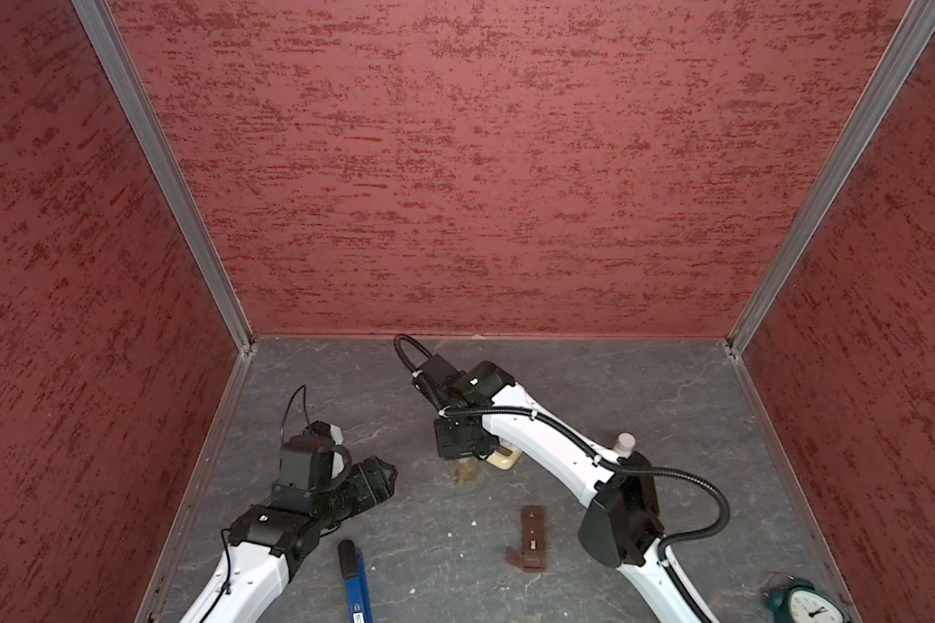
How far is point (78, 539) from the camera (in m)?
0.753
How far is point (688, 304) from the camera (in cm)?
118.8
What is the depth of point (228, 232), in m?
1.055
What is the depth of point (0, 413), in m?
0.623
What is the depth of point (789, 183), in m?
0.963
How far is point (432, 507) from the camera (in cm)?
96.8
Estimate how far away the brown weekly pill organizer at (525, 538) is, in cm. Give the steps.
Edges: (525, 506), (525, 571)
True size ≈ 11.4 cm
Size in pixels = 571 − 506 = 65 px
Focal length ≈ 520 px
Depth = focal length × true size / size in pixels = 520 × 11.4 / 65 = 91.2 cm
